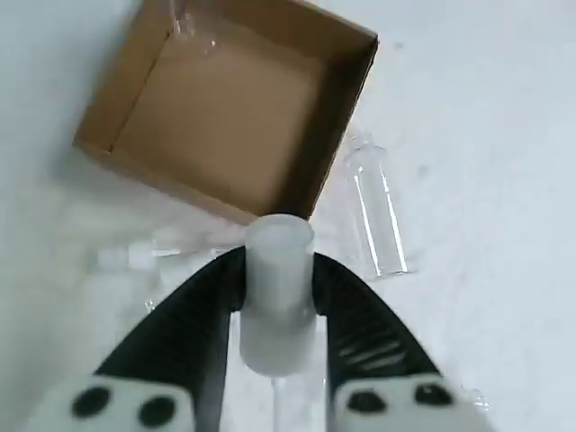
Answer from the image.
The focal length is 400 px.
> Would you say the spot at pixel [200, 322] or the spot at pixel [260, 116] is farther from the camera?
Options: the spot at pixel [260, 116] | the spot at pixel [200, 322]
the spot at pixel [260, 116]
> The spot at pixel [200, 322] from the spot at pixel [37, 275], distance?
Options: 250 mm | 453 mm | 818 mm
250 mm
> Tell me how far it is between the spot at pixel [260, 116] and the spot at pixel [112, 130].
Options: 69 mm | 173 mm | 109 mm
109 mm
